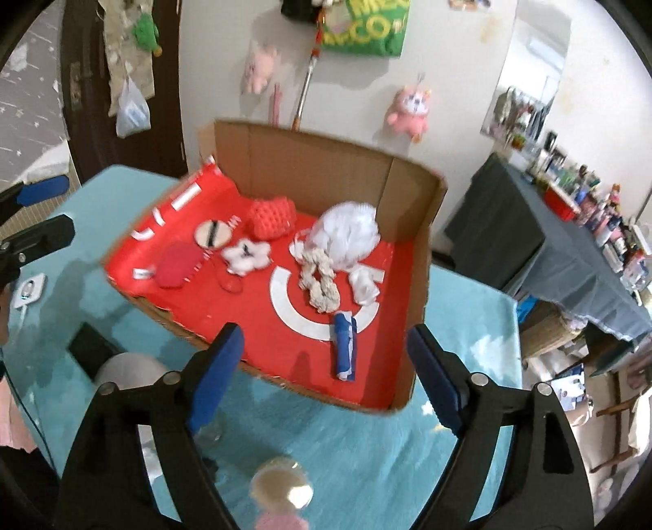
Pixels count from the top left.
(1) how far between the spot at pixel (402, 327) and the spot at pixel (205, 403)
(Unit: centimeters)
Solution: roughly 23.3 centimeters
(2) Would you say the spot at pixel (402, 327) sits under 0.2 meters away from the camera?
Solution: no
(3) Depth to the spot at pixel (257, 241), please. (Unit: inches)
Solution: roughly 13.7 inches
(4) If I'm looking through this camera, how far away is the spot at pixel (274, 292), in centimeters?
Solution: roughly 29.5 centimeters
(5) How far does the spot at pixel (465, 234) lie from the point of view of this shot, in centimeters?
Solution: roughly 103.4 centimeters
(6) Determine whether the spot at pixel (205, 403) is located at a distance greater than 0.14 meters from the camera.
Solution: no
